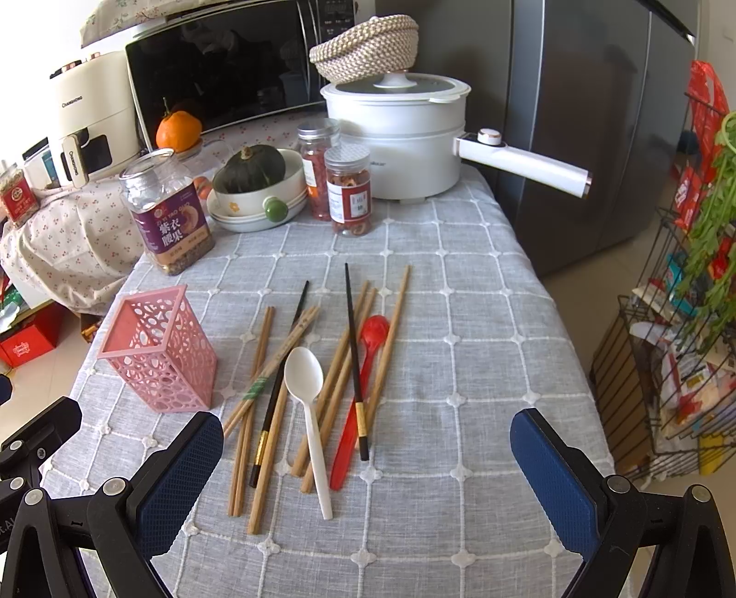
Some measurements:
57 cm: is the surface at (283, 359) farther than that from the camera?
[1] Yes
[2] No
[2] No
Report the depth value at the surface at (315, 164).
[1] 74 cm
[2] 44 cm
[2] 44 cm
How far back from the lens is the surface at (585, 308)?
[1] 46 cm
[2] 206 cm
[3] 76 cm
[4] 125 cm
[3] 76 cm
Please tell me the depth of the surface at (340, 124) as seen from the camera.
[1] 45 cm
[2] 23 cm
[1] 45 cm
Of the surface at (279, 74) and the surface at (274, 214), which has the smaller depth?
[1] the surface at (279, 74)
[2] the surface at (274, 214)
[2] the surface at (274, 214)
